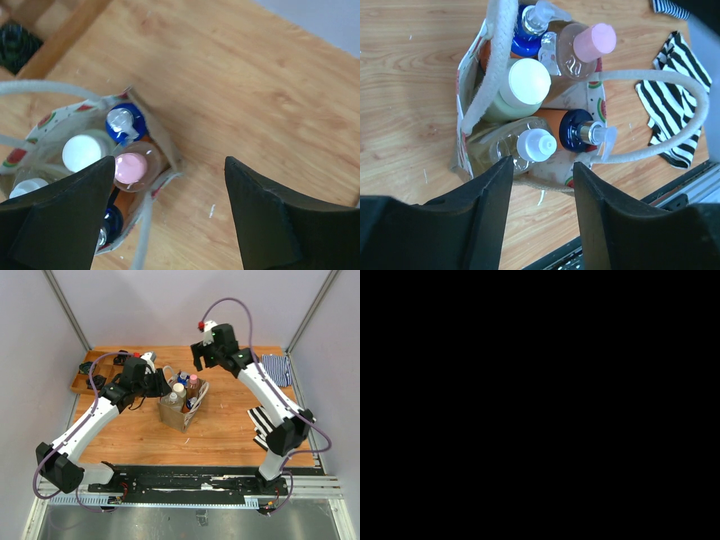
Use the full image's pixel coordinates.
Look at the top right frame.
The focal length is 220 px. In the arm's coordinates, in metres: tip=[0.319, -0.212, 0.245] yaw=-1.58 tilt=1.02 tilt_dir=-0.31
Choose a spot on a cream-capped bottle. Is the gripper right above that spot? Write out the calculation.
Cream-capped bottle: pixel (527, 82)
Spot straight below the gripper: (481, 156)
Error right in the image ~ 0.013 m
Error up in the image ~ 0.078 m
Image right, in the arm's axes = (cos(yaw), sin(yaw)) = (cos(-1.58), sin(-1.58)) = (-0.009, -1.000)
Image up, in the arm's axes = (-sin(yaw), cos(yaw)) = (1.000, -0.009)
Move = error right * image right + error up * image up = 0.013 * (-0.009, -1.000) + 0.078 * (1.000, -0.009) = (0.078, -0.014) m
Target = tip + move = (0.319, -0.212) + (0.078, -0.014) = (0.397, -0.226) m
Length of the move = sqrt(0.078**2 + (-0.014)**2) = 0.079 m
Lined up (within 0.02 m)? 0.079 >= 0.02, so no
